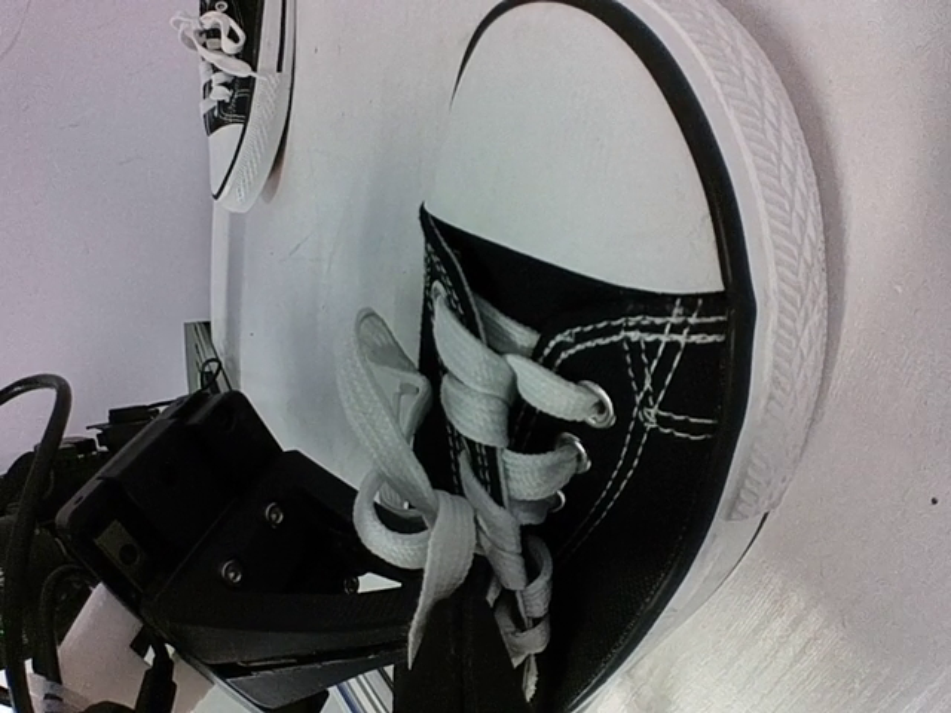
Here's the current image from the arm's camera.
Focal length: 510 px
- In the direction the gripper is pointing, how far off is the shoe at (621, 340)?
- 0.6 cm
- What's the tool-frame vertical offset between the gripper's line and the shoe at (621, 340)?
- up 5.7 cm
- Left or right of the claw is the shoe at (621, 340)?
- right
